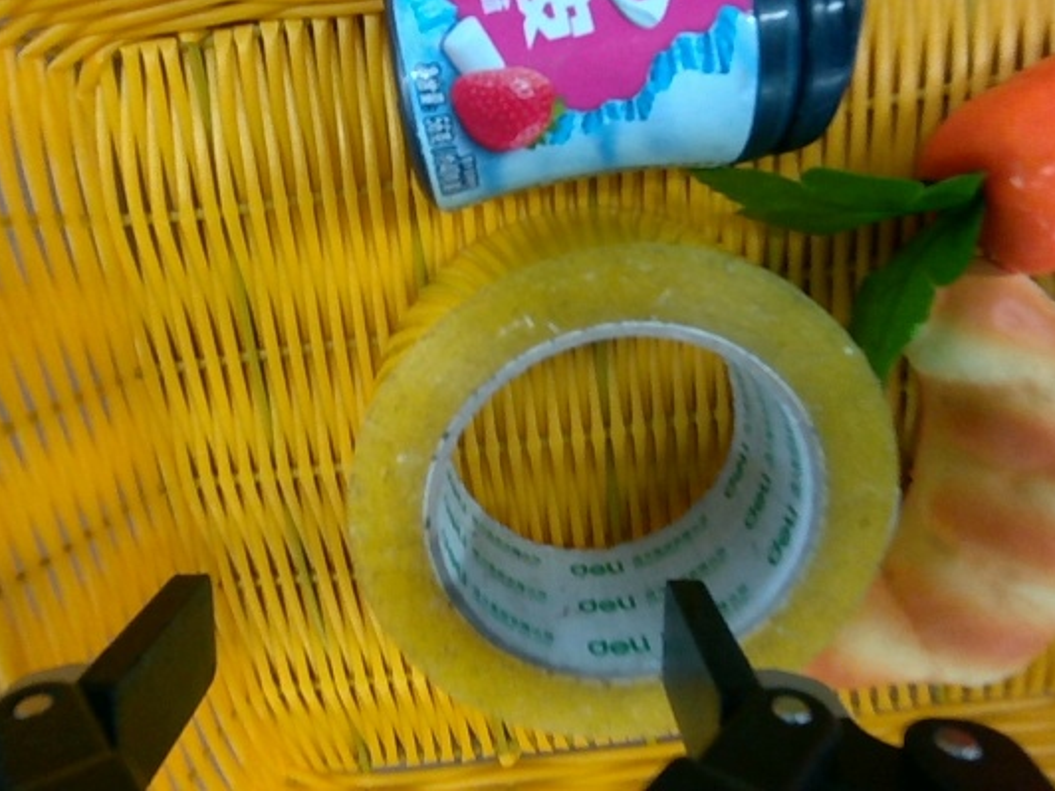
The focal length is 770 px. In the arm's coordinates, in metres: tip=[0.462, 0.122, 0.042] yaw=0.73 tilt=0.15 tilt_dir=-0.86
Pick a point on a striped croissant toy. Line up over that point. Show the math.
Striped croissant toy: at (998, 474)
Spot straight below the gripper: (446, 597)
Offset right in the picture ≈ 0.126 m
Offset up in the picture ≈ 0.018 m
Picture right, in the arm's axes = (cos(yaw), sin(yaw)) = (cos(0.73), sin(0.73)) = (0.745, 0.667)
Picture up, in the arm's axes = (-sin(yaw), cos(yaw)) = (-0.667, 0.745)
Move = offset right × picture right + offset up × picture up = 0.126 × (0.745, 0.667) + 0.018 × (-0.667, 0.745) = (0.082, 0.097) m
Goal = tip + move = (0.462, 0.122) + (0.082, 0.097) = (0.544, 0.219) m
Distance to move = √(0.082² + 0.097²) = 0.127 m
Already lined up (within 0.02 m)? 0.127 ≥ 0.02, so no
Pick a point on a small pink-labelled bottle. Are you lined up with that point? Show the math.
Small pink-labelled bottle: at (631, 46)
Spot straight below the gripper: (446, 597)
Offset right in the picture ≈ 0.035 m
Offset up in the picture ≈ 0.111 m
Picture right, in the arm's axes = (cos(yaw), sin(yaw)) = (cos(0.73), sin(0.73)) = (0.745, 0.667)
Picture up, in the arm's axes = (-sin(yaw), cos(yaw)) = (-0.667, 0.745)
Move = offset right × picture right + offset up × picture up = 0.035 × (0.745, 0.667) + 0.111 × (-0.667, 0.745) = (-0.048, 0.106) m
Goal = tip + move = (0.462, 0.122) + (-0.048, 0.106) = (0.414, 0.228) m
Distance to move = √((-0.048)² + 0.106²) = 0.116 m
Lined up (within 0.02 m)? 0.116 ≥ 0.02, so no
